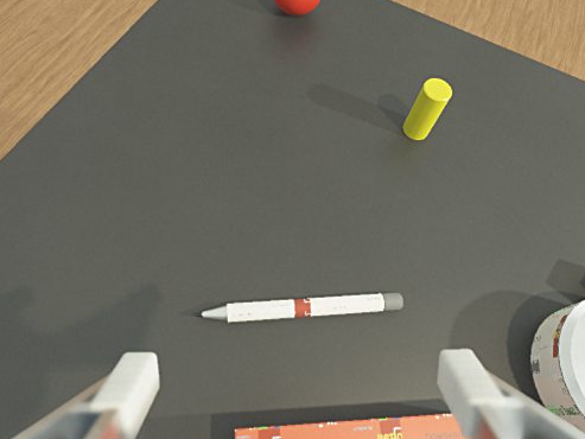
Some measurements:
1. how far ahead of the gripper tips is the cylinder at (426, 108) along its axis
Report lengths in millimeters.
Projected onto the approach axis, the distance from the fingertips to the cylinder at (426, 108) comes to 233 millimeters.
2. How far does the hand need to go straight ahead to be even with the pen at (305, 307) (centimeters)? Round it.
Depth-wise, along the approach, the pen at (305, 307) lies in front of the fingers by 16 centimeters.
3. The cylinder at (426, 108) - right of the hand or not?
Yes.
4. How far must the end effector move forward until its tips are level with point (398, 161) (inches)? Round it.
Along where the gripper points, the separation between its tips and point (398, 161) is 10 inches.
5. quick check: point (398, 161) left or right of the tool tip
With respect to the fingers, point (398, 161) is located on the right.
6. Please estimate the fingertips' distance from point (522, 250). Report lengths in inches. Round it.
Point (522, 250) is located 10 inches from the end effector's fingertips.
